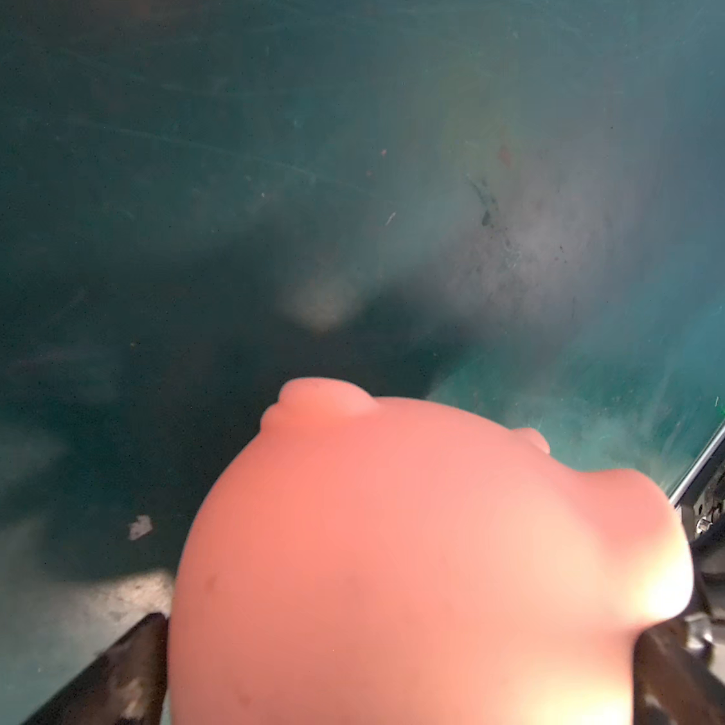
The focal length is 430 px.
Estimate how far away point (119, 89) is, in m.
0.093
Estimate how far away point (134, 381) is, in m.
0.109
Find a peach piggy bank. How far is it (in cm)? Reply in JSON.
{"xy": [416, 576], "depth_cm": 7.4}
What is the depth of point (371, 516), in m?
0.078
